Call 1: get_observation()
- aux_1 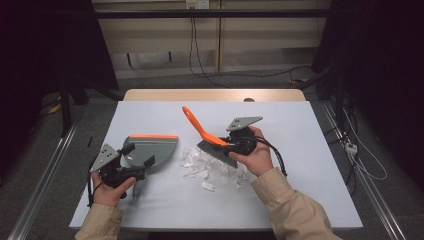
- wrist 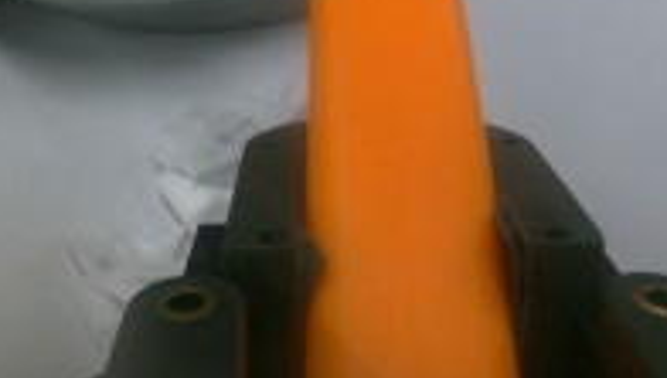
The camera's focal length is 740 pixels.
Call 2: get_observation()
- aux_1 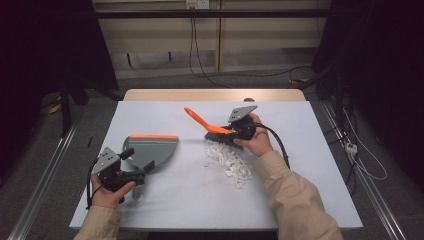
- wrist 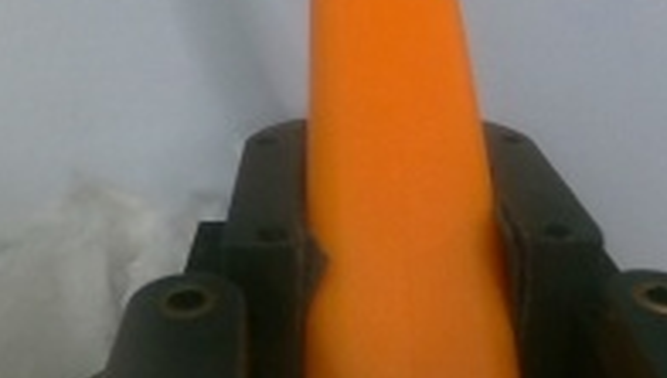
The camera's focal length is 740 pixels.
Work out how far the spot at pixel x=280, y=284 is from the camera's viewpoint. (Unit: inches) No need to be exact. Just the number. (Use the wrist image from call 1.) 3
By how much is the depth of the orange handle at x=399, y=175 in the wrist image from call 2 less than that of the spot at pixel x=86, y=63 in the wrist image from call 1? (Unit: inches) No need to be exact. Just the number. 7
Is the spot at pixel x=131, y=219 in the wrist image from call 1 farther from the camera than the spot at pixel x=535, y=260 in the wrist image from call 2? yes
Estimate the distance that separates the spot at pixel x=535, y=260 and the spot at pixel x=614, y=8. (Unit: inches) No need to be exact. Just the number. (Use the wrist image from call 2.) 6
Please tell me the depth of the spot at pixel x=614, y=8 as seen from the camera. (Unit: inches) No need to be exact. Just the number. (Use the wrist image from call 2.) 8
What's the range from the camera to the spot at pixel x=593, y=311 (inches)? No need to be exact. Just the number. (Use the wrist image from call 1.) 3
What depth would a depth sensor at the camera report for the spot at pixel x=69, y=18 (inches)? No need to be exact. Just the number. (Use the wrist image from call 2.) 7
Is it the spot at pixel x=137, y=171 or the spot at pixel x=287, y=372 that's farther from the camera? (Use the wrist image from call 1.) spot at pixel x=137, y=171
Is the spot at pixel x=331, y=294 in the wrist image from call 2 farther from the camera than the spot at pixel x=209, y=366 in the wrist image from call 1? yes
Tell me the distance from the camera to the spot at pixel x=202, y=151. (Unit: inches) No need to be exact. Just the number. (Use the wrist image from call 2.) 7
